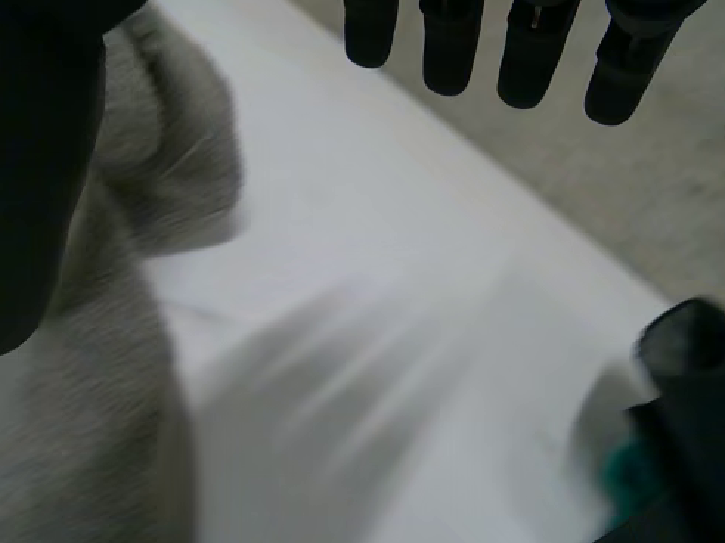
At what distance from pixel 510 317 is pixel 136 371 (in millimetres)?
280

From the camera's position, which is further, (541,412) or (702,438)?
(541,412)

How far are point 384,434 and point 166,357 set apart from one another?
0.354 feet

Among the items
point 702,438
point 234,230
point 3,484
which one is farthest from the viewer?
point 234,230

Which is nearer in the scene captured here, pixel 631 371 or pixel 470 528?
pixel 470 528

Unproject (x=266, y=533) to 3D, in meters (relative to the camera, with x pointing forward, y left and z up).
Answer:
(0.208, 0.035, -0.097)

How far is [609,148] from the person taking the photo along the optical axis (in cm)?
63.5

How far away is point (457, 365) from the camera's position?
0.35 meters

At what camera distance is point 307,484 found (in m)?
0.23

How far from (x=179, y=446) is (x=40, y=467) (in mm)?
49

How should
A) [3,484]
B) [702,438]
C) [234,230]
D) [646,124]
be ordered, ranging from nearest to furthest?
[3,484]
[702,438]
[234,230]
[646,124]

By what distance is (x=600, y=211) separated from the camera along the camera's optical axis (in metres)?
0.66

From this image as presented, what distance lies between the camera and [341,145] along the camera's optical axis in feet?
1.62

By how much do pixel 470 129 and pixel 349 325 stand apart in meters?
0.45

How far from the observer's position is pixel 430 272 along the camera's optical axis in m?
0.41

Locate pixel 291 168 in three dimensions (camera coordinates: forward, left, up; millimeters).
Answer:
(417, 51, 73)

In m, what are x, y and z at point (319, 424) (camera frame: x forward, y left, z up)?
(0.259, 0.019, -0.069)

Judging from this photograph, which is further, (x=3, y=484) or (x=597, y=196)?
(x=597, y=196)

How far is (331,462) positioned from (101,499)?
0.10 metres

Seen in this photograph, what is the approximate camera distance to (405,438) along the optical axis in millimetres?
280

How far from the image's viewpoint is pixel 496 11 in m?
0.65

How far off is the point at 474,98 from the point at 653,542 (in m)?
0.54

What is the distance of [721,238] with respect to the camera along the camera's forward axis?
609 mm
